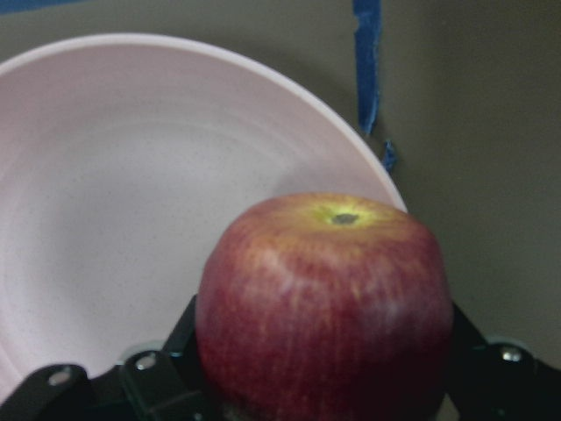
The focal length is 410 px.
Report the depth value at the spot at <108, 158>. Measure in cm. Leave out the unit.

15.9

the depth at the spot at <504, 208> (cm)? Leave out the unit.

17.3

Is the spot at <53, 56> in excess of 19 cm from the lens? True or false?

false

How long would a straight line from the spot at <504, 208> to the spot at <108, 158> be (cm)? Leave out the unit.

16.3

